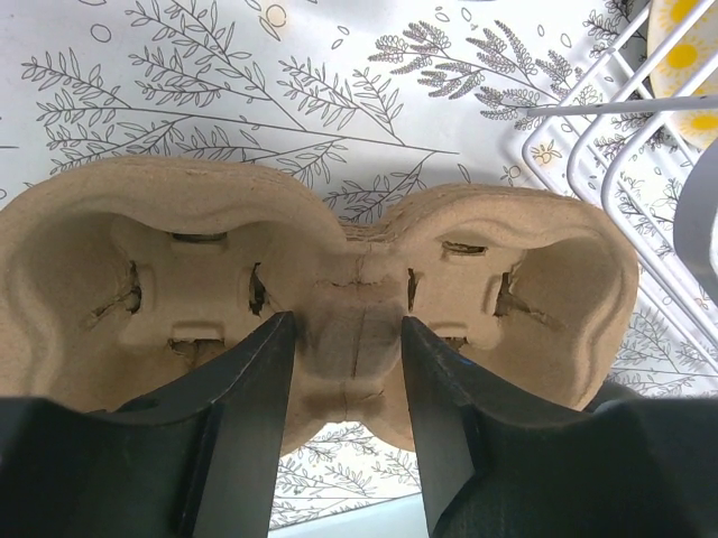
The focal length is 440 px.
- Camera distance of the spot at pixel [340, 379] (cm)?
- 15 cm
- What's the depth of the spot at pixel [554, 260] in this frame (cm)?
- 17 cm
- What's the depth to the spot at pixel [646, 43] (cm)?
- 19 cm
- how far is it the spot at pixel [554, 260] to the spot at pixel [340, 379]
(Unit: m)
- 0.10 m
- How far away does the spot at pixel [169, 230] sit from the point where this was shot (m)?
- 0.12 m
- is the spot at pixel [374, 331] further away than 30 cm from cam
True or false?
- False
